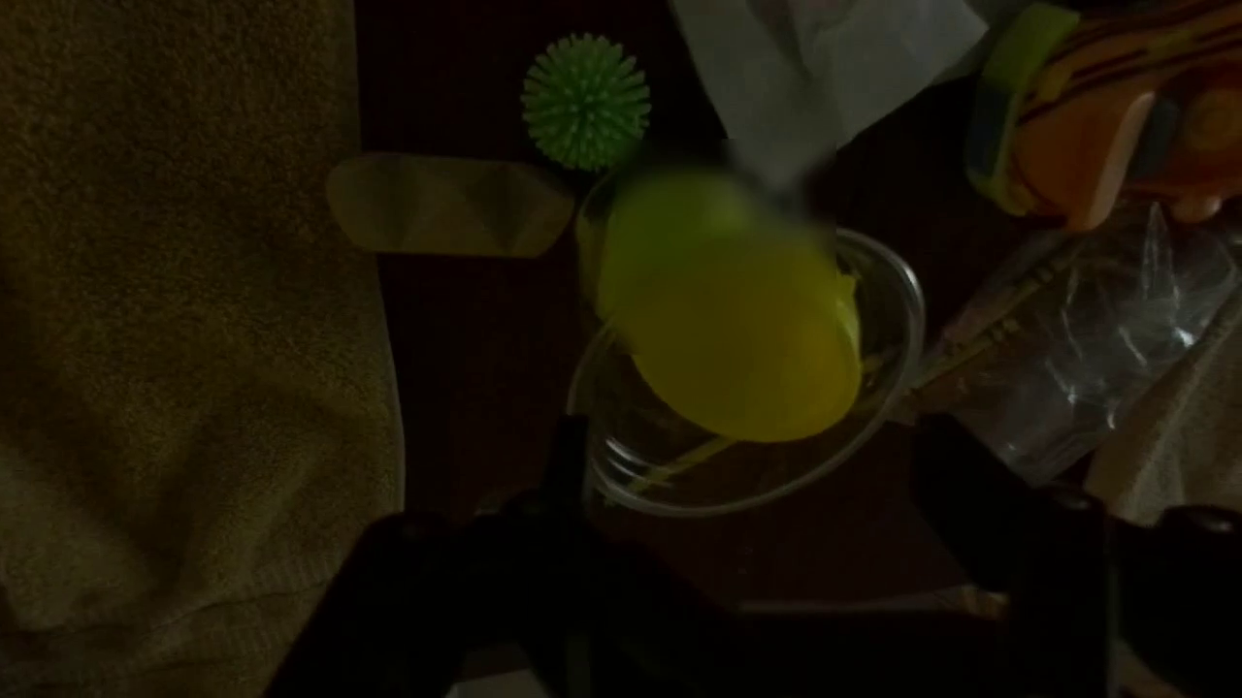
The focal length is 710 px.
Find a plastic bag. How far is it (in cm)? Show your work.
Position in the image: (1097, 306)
Edges: (1007, 263), (1144, 392)
Size in pixels = sqrt((1144 - 1007)^2 + (392 - 263)^2) = 188 px
Physical size ≈ 8.4 cm
Distance from the camera = focal length * physical size / size in pixels = 710 * 8.4 / 188 = 31.7 cm
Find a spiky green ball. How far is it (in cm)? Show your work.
Position in the image: (584, 98)
Edges: (539, 56), (631, 148)
Size in pixels = sqrt((631 - 539)^2 + (148 - 56)^2) = 130 px
Physical size ≈ 3.9 cm
Distance from the camera = focal length * physical size / size in pixels = 710 * 3.9 / 130 = 21.3 cm
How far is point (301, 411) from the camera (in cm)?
27.1
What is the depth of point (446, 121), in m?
0.22
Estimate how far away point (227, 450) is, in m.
0.27
